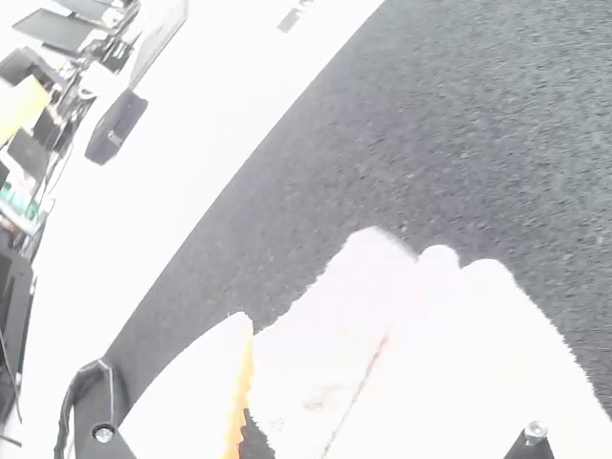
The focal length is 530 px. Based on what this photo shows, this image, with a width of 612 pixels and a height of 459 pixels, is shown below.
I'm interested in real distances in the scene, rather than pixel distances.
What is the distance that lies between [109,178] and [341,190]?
62.9cm

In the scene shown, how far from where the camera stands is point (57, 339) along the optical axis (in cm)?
66.0

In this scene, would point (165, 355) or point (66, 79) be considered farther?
point (66, 79)

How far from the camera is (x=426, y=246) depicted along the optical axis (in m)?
0.214

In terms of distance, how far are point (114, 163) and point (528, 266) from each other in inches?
30.28

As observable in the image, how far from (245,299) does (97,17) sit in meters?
2.771

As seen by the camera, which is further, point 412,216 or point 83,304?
point 83,304

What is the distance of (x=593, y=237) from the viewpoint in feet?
0.508

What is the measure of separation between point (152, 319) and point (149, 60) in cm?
83.4

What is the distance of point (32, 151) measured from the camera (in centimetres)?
238.8

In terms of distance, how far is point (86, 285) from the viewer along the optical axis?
62.3cm

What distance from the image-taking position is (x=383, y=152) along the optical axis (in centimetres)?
26.2

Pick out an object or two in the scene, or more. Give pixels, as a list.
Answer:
- pale towel [469,355]

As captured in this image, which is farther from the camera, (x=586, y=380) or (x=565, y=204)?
(x=565, y=204)

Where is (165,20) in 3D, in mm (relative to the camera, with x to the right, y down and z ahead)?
(-369, -550, 1175)

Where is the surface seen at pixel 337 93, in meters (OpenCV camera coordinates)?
(0.015, -0.093, 0.325)

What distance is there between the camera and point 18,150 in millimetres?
2334

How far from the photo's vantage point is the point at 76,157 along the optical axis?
1319 millimetres
